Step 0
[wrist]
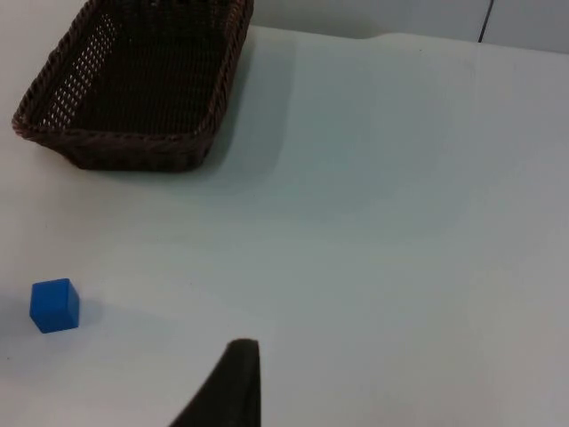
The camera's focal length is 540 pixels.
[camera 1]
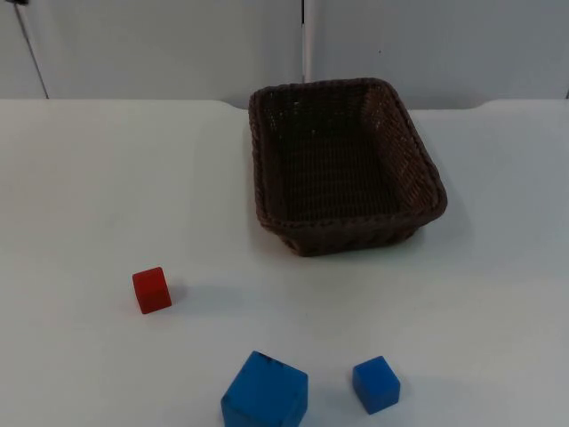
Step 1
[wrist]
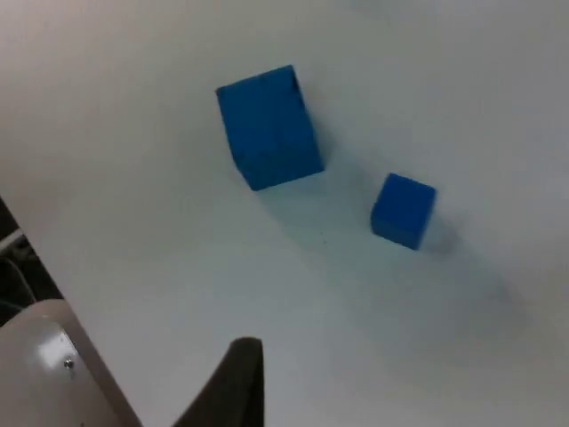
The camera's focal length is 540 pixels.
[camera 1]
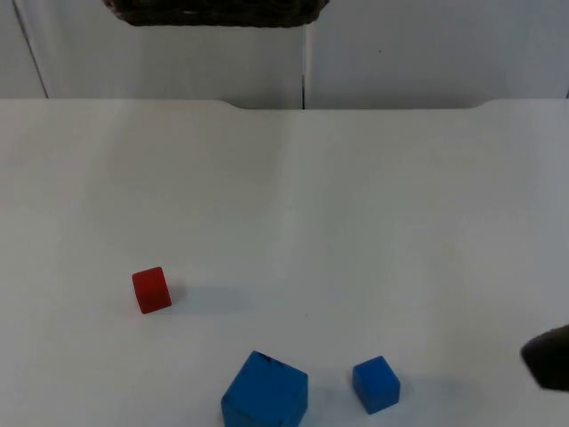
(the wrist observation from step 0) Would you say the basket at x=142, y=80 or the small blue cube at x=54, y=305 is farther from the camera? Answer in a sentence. The basket lies farther out.
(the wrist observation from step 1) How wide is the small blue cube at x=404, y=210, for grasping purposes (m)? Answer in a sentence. I'd put it at 0.032 metres.
